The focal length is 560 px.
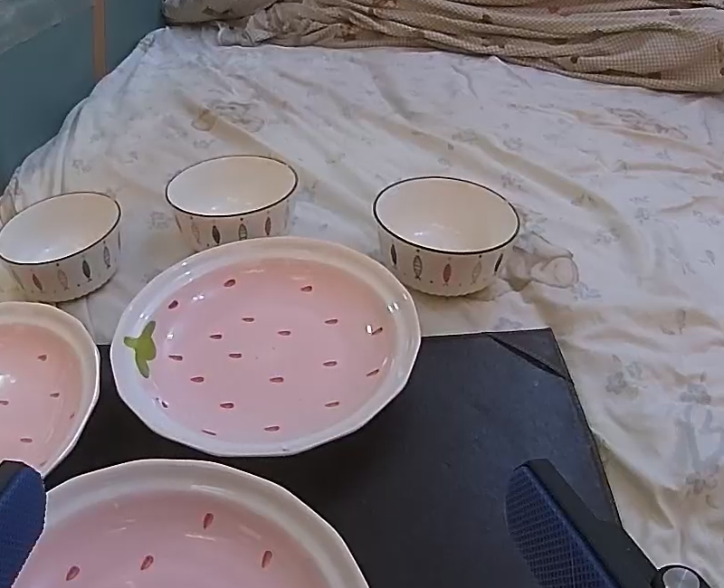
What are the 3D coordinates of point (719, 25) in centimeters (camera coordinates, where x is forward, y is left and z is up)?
(75.9, -65.4, 46.7)

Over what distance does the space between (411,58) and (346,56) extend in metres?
0.122

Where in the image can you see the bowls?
(230, 203)

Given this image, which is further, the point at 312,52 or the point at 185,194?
the point at 312,52

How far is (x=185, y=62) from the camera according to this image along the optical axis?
0.925 m

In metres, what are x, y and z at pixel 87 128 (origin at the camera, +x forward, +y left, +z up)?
(0.652, 0.356, 0.223)

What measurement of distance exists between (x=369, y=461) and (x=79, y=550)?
6.55 inches

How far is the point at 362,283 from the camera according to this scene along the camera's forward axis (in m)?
0.396

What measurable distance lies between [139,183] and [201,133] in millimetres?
126

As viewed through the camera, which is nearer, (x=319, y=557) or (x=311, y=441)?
(x=319, y=557)

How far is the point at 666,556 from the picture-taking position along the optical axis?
9.81 inches

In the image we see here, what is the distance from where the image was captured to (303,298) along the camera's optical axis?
0.408 metres

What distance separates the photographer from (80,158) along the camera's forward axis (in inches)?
23.03

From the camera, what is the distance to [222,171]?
0.494 meters

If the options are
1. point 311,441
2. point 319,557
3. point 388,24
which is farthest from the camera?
point 388,24

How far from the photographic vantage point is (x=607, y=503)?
0.281 m

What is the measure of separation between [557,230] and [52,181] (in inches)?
20.57

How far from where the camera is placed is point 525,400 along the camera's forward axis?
34.3cm
